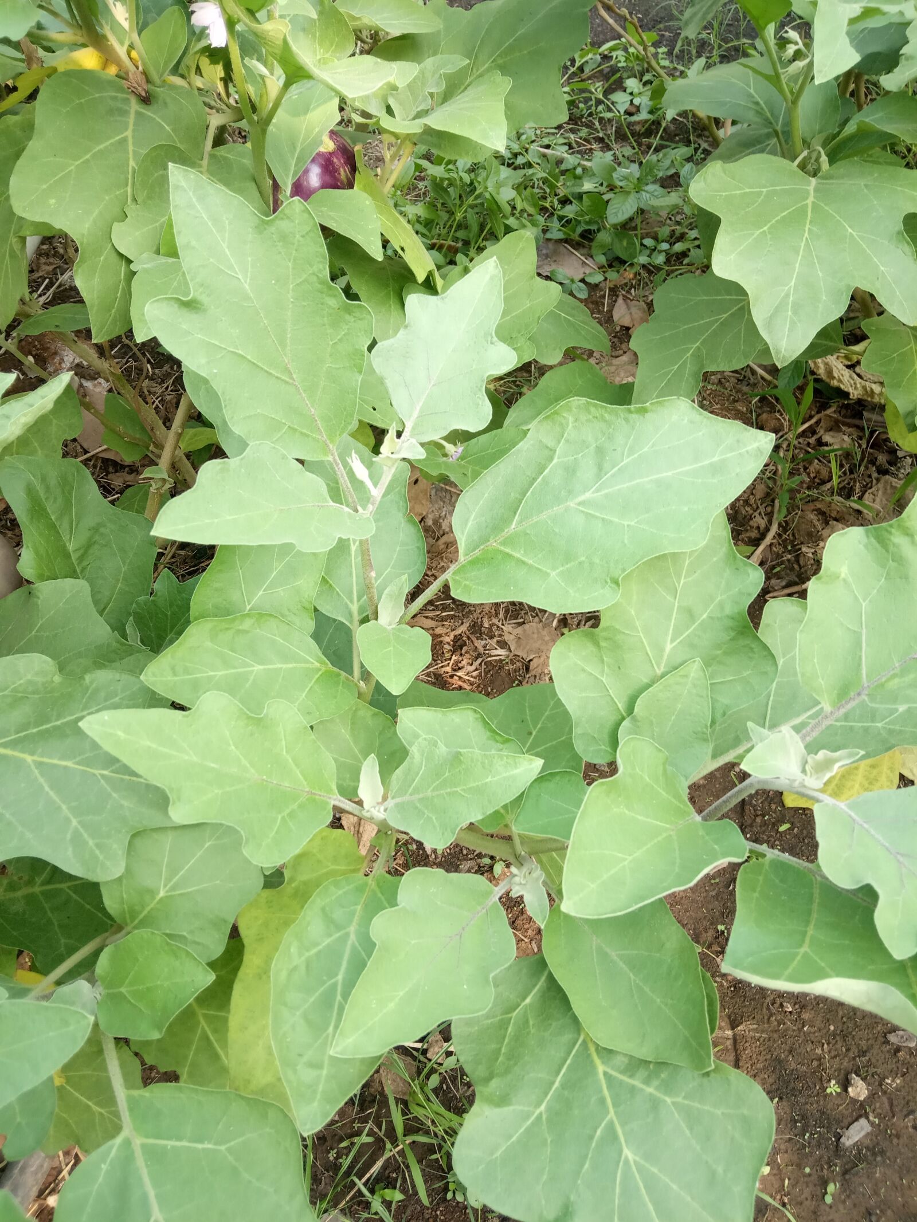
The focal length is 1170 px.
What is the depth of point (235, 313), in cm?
54.3
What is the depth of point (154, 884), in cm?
61.8
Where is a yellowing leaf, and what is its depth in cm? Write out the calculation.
Pixel: (857, 780)
Edges: (785, 805), (916, 754)
Span in pixels = √((916 − 785)² + (805 − 754)²) = 141 px
True span ≈ 10.1 cm
Depth = focal length × true span ÷ span in pixels = 1170 × 10.1 ÷ 141 = 83.8 cm
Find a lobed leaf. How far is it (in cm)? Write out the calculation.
Pixel: (641, 839)
Edges: (565, 910), (685, 794)
Span in pixels = √((685 − 565)² + (910 − 794)²) = 167 px
True span ≈ 7.6 cm
Depth = focal length × true span ÷ span in pixels = 1170 × 7.6 ÷ 167 = 53.2 cm
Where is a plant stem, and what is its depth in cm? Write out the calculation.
Pixel: (249, 114)
Edges: (226, 19), (268, 207)
Span in pixels = √((268 − 226)² + (207 − 19)²) = 193 px
True span ≈ 11.8 cm
Depth = focal length × true span ÷ span in pixels = 1170 × 11.8 ÷ 193 = 71.5 cm
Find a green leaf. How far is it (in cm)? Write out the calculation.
Pixel: (597, 500)
Edges: (450, 578), (768, 434)
Span in pixels = √((768 − 450)² + (578 − 434)²) = 349 px
True span ≈ 17.2 cm
Depth = focal length × true span ÷ span in pixels = 1170 × 17.2 ÷ 349 = 57.7 cm
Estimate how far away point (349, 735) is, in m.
0.65
